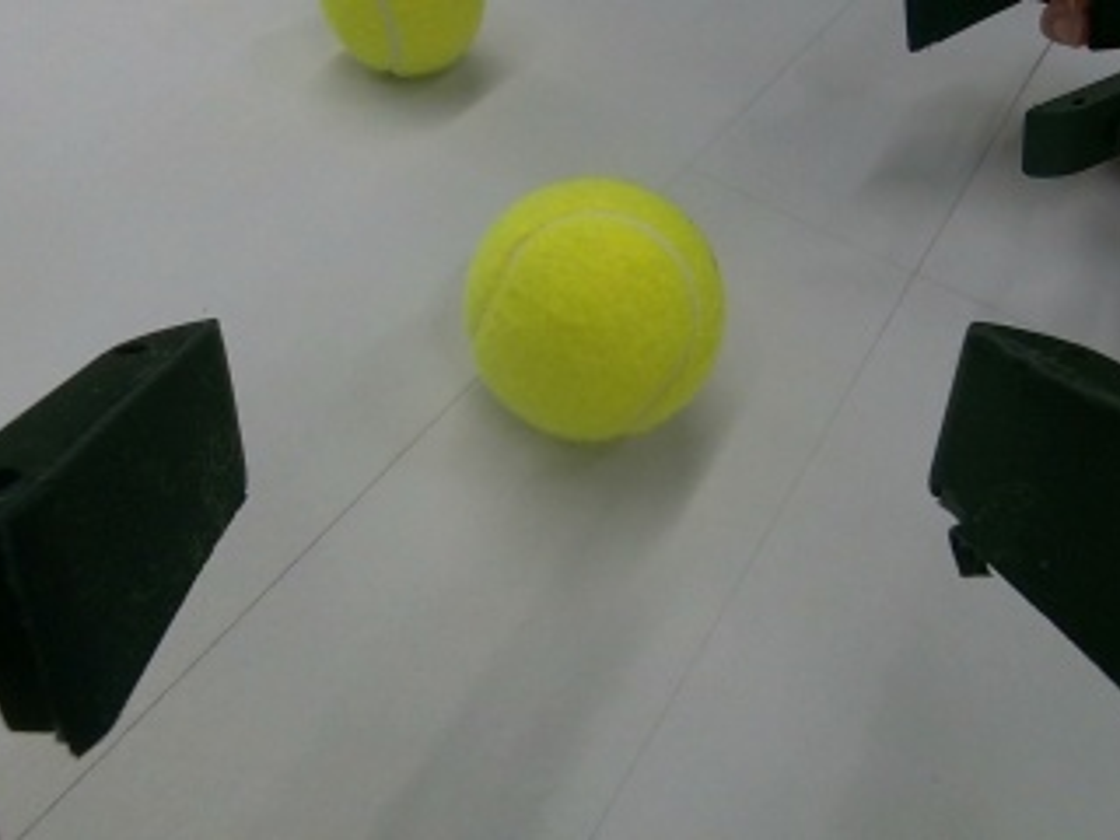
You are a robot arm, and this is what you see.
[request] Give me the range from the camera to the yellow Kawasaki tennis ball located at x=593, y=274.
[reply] 166 millimetres.
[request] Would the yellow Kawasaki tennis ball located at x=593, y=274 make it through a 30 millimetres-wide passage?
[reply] No.
